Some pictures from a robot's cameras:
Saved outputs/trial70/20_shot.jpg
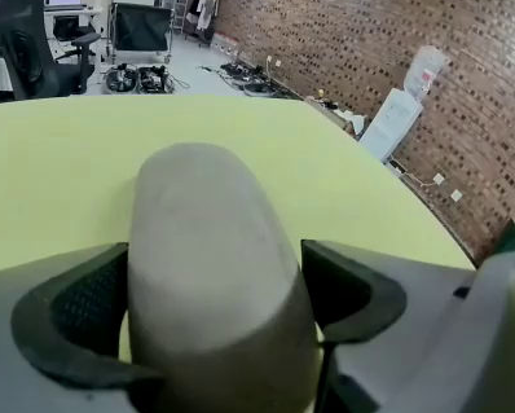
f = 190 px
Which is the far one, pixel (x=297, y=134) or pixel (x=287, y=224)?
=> Pixel (x=297, y=134)
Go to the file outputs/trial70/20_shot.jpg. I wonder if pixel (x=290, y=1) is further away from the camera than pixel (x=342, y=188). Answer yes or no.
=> Yes
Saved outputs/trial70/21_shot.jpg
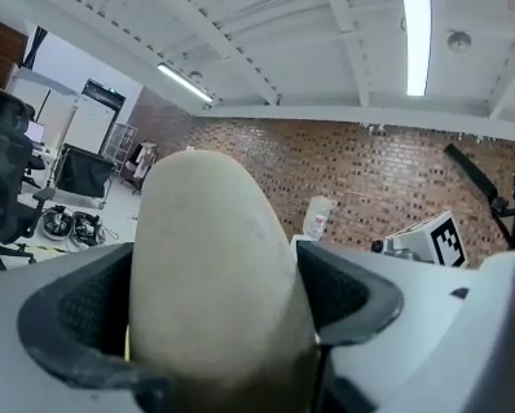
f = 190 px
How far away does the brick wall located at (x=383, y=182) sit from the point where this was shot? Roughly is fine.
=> About 223 cm
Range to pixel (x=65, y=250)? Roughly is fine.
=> About 129 cm
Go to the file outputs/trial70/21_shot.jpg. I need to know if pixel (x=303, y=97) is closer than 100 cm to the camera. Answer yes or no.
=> No
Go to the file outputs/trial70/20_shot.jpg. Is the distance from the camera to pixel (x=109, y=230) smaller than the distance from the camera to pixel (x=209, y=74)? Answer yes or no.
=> Yes
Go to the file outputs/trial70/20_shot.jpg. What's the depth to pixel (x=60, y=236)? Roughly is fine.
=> About 9 cm
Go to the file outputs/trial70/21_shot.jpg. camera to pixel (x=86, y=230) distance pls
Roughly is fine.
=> About 162 cm
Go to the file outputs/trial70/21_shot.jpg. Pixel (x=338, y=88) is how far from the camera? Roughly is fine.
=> About 245 cm
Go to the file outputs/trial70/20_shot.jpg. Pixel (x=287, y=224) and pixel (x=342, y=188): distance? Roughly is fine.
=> About 10 cm
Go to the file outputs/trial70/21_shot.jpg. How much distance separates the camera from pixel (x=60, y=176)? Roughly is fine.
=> About 178 cm
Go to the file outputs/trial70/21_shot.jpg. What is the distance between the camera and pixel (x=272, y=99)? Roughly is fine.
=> About 306 cm
